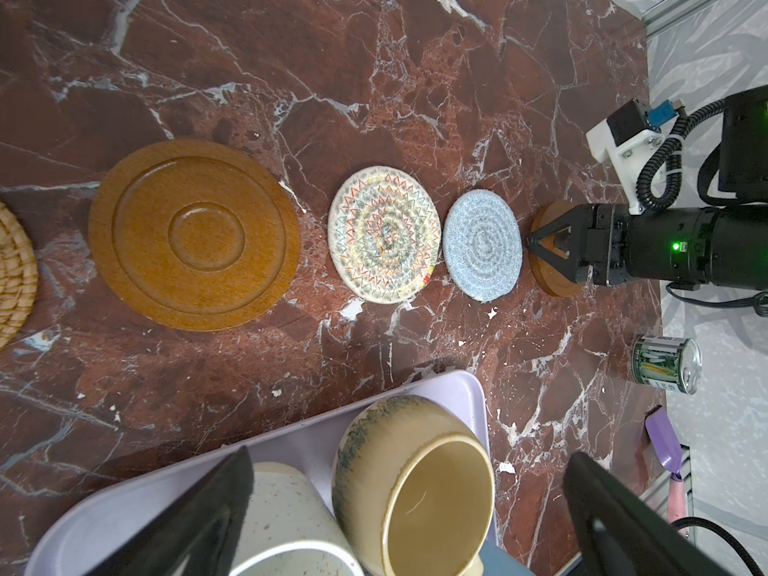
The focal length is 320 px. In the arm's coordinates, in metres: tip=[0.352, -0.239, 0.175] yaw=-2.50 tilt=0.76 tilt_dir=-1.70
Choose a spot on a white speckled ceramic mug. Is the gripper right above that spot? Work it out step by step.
White speckled ceramic mug: pixel (291, 541)
Where the gripper would land: (282, 373)
Gap right in the picture ≈ -0.016 m (as if seen from straight overhead; perspective puts the point's pixel right of the landing spot)
Gap up in the picture ≈ -0.052 m
Picture right, in the arm's axes = (cos(yaw), sin(yaw)) = (cos(-2.50), sin(-2.50)) = (-0.801, -0.598)
Picture up, in the arm's axes = (-sin(yaw), cos(yaw)) = (0.598, -0.801)
Move = gap right × picture right + gap up × picture up = -0.016 × (-0.801, -0.598) + (-0.052) × (0.598, -0.801) = (-0.018, 0.051) m
New position = tip + move = (0.352, -0.239) + (-0.018, 0.051) = (0.334, -0.188) m
Length of the move = √((-0.018)² + 0.051²) = 0.054 m
Lined up (within 0.02 m)? 0.054 ≥ 0.02, so no
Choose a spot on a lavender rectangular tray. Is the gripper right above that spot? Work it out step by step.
Lavender rectangular tray: pixel (109, 517)
Where the gripper would land: (282, 373)
Gap right in the picture ≈ -0.091 m
Gap up in the picture ≈ -0.064 m
Picture right, in the arm's axes = (cos(yaw), sin(yaw)) = (cos(-2.50), sin(-2.50)) = (-0.801, -0.598)
Picture up, in the arm's axes = (-sin(yaw), cos(yaw)) = (0.598, -0.801)
Move = gap right × picture right + gap up × picture up = -0.091 × (-0.801, -0.598) + (-0.064) × (0.598, -0.801) = (0.035, 0.106) m
New position = tip + move = (0.352, -0.239) + (0.035, 0.106) = (0.387, -0.133) m
Length of the move = √(0.035² + 0.106²) = 0.112 m
Lined up (within 0.02 m)? 0.112 ≥ 0.02, so no
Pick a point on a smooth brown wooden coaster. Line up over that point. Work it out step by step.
Smooth brown wooden coaster: pixel (192, 219)
Where the gripper would land: (282, 373)
Gap right in the picture ≈ -0.055 m
Gap up in the picture ≈ 0.095 m
Picture right, in the arm's axes = (cos(yaw), sin(yaw)) = (cos(-2.50), sin(-2.50)) = (-0.801, -0.598)
Picture up, in the arm's axes = (-sin(yaw), cos(yaw)) = (0.598, -0.801)
Move = gap right × picture right + gap up × picture up = -0.055 × (-0.801, -0.598) + 0.095 × (0.598, -0.801) = (0.101, -0.043) m
New position = tip + move = (0.352, -0.239) + (0.101, -0.043) = (0.453, -0.282) m
Length of the move = √(0.101² + (-0.043)²) = 0.110 m
Already lined up (within 0.02 m)? 0.110 ≥ 0.02, so no
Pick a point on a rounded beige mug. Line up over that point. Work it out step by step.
Rounded beige mug: pixel (413, 534)
Where the gripper would land: (282, 373)
Gap right in the picture ≈ 0.073 m
Gap up in the picture ≈ -0.102 m
Picture right, in the arm's axes = (cos(yaw), sin(yaw)) = (cos(-2.50), sin(-2.50)) = (-0.801, -0.598)
Picture up, in the arm's axes = (-sin(yaw), cos(yaw)) = (0.598, -0.801)
Move = gap right × picture right + gap up × picture up = 0.073 × (-0.801, -0.598) + (-0.102) × (0.598, -0.801) = (-0.119, 0.038) m
New position = tip + move = (0.352, -0.239) + (-0.119, 0.038) = (0.233, -0.201) m
Length of the move = √((-0.119)² + 0.038²) = 0.125 m
Already lined up (within 0.02 m)? 0.125 ≥ 0.02, so no
